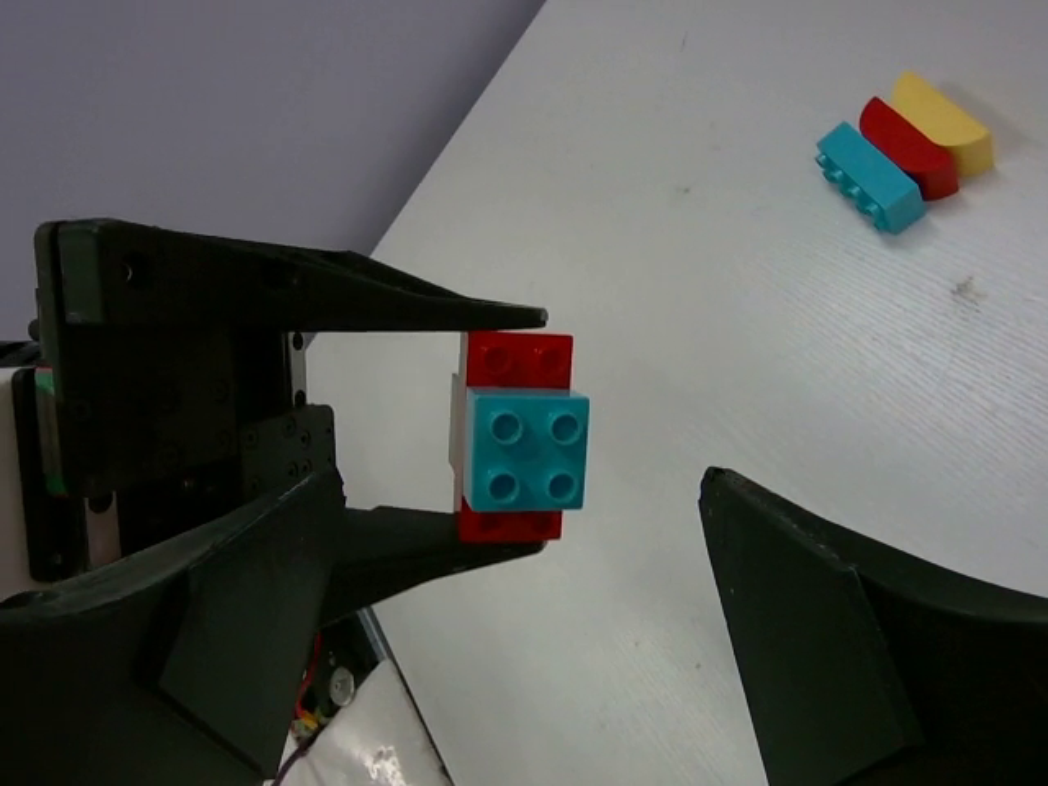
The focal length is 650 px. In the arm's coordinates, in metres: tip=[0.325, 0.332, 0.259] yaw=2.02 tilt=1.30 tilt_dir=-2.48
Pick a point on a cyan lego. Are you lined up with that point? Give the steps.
Cyan lego: pixel (524, 451)
Going straight down, the gripper lands at: (812, 572)
Gap right in the image ~ -0.012 m
Gap up in the image ~ 0.014 m
Image right, in the arm's axes = (cos(yaw), sin(yaw)) = (cos(2.02), sin(2.02)) = (-0.434, 0.901)
Image up, in the arm's axes = (-sin(yaw), cos(yaw)) = (-0.901, -0.434)
Move = gap right * image right + gap up * image up = -0.012 * (-0.434, 0.901) + 0.014 * (-0.901, -0.434) = (-0.007, -0.017) m
Target = tip + move = (0.325, 0.332) + (-0.007, -0.017) = (0.318, 0.315) m
Length of the move = sqrt((-0.007)**2 + (-0.017)**2) = 0.018 m
Lined up (within 0.02 m)? 0.018 < 0.02, so yes
